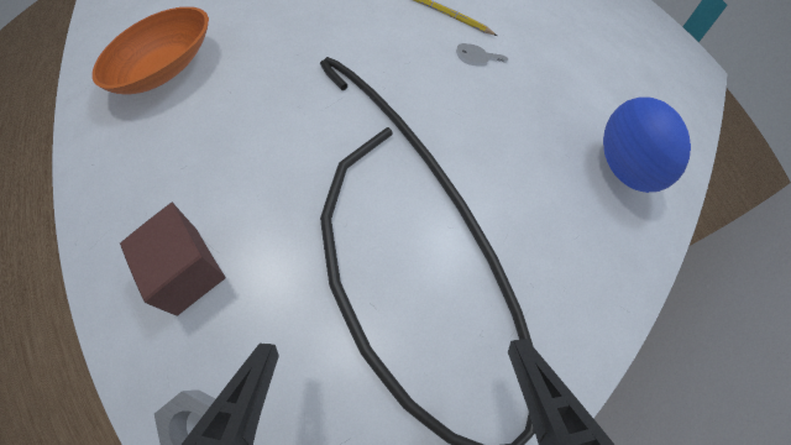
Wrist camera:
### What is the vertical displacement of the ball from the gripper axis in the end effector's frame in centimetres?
Target offset 5.3 cm up.

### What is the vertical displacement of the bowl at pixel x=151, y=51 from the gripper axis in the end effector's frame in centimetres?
Target offset 12.2 cm up.

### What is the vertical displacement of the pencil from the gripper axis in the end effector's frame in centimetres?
Target offset 13.7 cm up.

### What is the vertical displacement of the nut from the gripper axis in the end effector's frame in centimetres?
Target offset 4.0 cm down.

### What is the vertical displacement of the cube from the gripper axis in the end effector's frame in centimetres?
Target offset 1.7 cm up.

